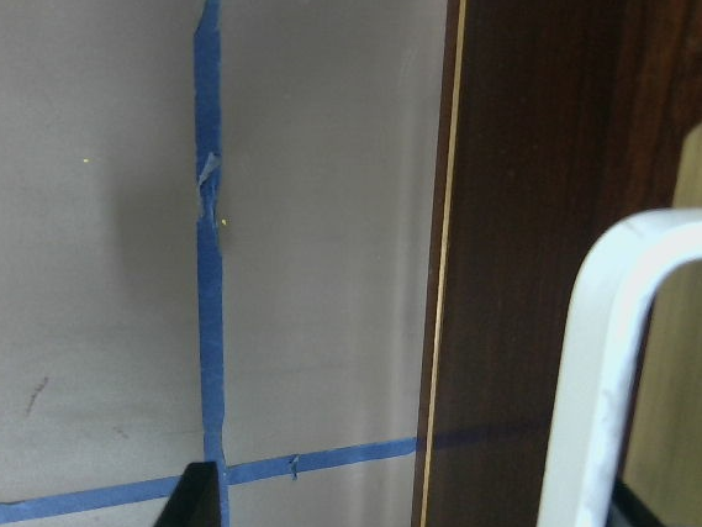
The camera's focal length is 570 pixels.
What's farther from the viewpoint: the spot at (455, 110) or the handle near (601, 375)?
spot at (455, 110)
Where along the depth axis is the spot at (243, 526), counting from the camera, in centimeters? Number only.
27.6
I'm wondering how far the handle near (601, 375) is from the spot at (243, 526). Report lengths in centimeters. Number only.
20.8
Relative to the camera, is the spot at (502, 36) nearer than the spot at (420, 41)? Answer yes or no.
Yes
